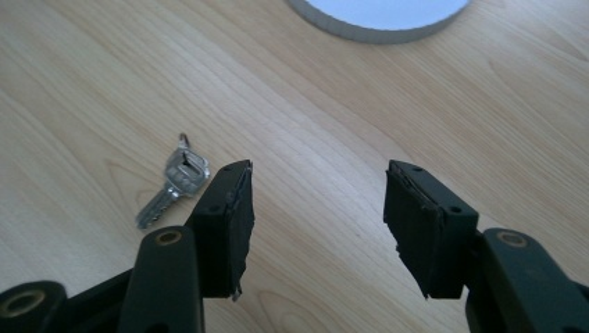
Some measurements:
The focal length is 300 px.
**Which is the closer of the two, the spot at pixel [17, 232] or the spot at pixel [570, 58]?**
the spot at pixel [17, 232]

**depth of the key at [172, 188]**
roughly 18.7 cm

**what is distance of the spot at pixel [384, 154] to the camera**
roughly 20.5 cm

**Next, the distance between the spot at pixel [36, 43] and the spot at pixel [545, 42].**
roughly 37.7 cm

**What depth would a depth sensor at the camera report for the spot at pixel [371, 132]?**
roughly 20.8 cm

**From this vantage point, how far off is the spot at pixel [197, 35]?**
roughly 22.1 cm

